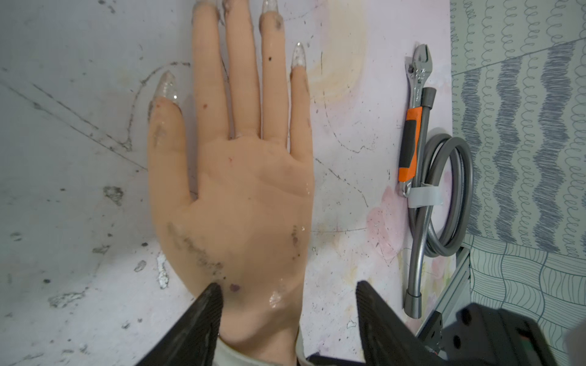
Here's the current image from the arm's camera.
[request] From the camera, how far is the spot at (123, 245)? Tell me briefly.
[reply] The camera is separated from the spot at (123, 245) by 0.110 m.
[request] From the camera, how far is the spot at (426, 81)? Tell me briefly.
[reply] The camera is separated from the spot at (426, 81) by 0.320 m.
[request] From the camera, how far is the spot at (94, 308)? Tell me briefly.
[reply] The camera is separated from the spot at (94, 308) by 0.105 m.
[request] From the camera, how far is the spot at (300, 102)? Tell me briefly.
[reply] The camera is separated from the spot at (300, 102) by 0.118 m.
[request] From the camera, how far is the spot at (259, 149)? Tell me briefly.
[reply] The camera is separated from the spot at (259, 149) by 0.105 m.
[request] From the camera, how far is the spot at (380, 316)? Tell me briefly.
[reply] The camera is separated from the spot at (380, 316) by 0.072 m.
